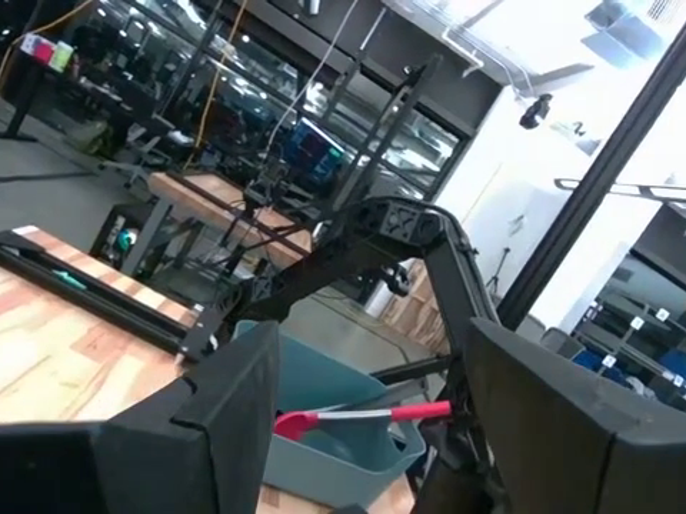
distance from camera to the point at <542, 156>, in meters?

4.14

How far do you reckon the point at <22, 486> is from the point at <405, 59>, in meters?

4.47

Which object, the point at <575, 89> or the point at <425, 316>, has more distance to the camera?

point at <425, 316>

